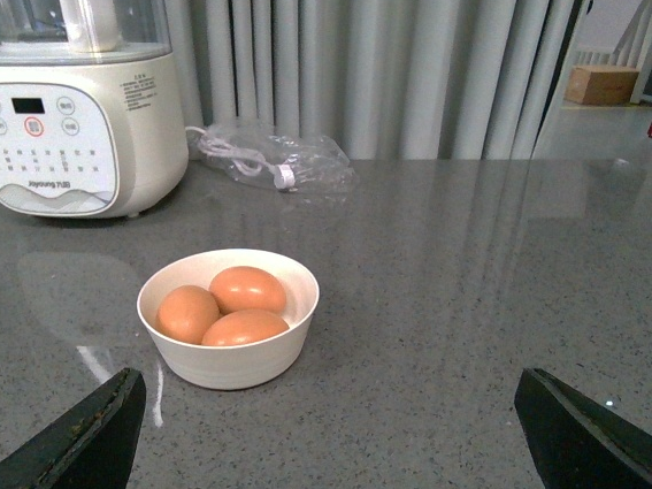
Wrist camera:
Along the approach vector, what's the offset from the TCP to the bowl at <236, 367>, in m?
0.128 m.

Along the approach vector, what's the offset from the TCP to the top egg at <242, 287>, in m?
0.194 m.

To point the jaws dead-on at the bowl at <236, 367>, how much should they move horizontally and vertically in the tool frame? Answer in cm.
Left 3.7 cm; down 10.8 cm.

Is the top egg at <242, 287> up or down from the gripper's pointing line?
Down.

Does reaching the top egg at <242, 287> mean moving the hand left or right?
Left.

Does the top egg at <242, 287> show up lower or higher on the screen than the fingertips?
Higher.

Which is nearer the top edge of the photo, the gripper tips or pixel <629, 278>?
Pixel <629, 278>.

